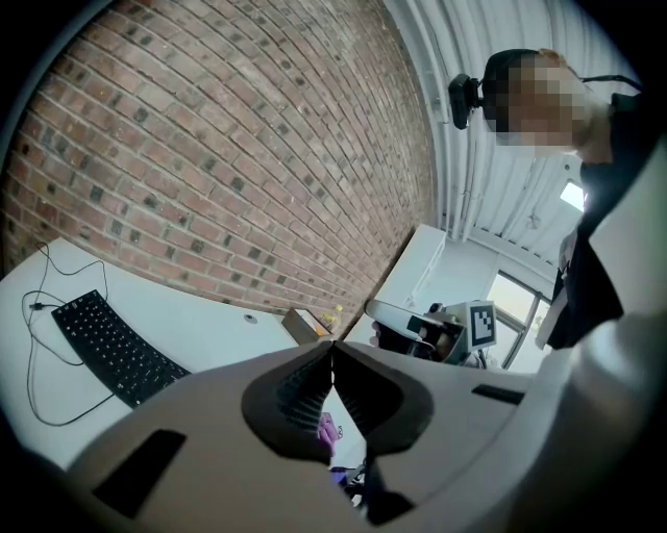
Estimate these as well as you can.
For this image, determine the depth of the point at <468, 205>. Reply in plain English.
Depth: 1.491 m.
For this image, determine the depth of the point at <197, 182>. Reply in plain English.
Depth: 0.337 m.
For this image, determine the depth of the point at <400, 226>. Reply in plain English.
Depth: 1.291 m.
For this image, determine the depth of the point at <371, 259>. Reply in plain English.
Depth: 1.196 m.
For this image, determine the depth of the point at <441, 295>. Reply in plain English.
Depth: 2.142 m.
